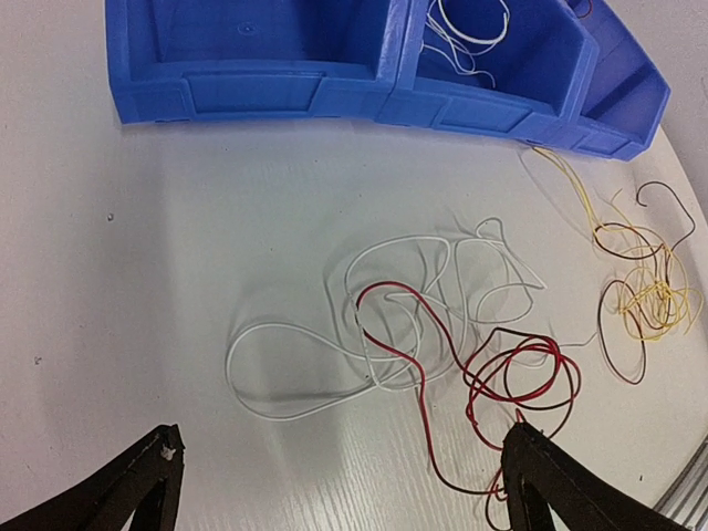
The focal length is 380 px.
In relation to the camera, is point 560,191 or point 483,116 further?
point 560,191

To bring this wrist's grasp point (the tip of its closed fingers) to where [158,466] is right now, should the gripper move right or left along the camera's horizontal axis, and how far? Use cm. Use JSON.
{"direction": "left", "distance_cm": 4.7}

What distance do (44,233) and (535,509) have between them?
0.823 feet

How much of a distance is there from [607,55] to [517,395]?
37.1 cm

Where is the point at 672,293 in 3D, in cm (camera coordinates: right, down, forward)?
(36.3, 3.8, 30.5)

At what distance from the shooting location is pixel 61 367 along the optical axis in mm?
149

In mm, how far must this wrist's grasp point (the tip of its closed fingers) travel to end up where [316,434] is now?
91

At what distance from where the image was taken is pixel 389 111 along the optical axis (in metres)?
0.216

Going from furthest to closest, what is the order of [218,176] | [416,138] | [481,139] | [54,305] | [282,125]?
[481,139]
[416,138]
[282,125]
[218,176]
[54,305]

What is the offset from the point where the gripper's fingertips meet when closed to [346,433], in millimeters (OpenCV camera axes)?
(2, 36, 87)

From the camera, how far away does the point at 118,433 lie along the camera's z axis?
0.148 metres

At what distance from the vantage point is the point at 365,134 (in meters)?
0.249

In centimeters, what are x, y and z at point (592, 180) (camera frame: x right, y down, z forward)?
(25.1, -7.9, 31.8)

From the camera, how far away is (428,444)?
18.8cm

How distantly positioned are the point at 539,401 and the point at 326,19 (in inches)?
12.77

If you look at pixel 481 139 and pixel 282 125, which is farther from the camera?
pixel 481 139

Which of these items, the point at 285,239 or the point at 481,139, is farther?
the point at 481,139

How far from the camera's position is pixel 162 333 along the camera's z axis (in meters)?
0.171

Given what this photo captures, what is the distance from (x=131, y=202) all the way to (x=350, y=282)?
0.435 ft

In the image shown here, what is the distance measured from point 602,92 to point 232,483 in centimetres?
48.0

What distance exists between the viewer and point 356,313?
20.2 cm

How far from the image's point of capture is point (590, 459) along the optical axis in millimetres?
213

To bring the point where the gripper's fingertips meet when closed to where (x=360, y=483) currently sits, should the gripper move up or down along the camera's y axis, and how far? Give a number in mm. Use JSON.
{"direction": "down", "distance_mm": 63}

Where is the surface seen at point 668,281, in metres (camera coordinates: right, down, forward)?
(0.367, 0.025, 0.314)

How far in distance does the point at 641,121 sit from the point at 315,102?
334 millimetres

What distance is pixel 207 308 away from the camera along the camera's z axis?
182 millimetres

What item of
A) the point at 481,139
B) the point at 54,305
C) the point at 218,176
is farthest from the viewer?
the point at 481,139
